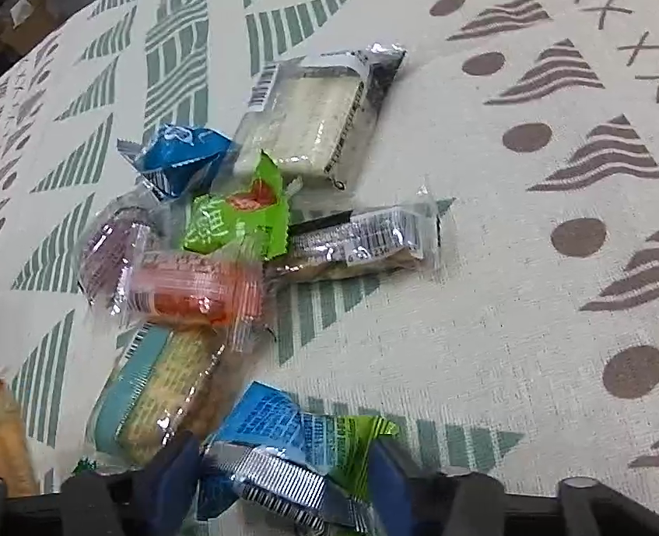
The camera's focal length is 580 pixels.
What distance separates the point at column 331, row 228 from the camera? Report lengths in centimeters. 19.0cm
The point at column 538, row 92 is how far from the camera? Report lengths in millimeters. 200mm
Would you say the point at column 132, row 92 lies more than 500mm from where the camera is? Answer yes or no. no
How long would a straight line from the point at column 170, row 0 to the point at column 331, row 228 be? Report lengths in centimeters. 32.9cm
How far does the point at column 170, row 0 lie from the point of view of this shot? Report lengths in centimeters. 41.8cm
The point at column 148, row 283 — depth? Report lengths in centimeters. 19.2cm
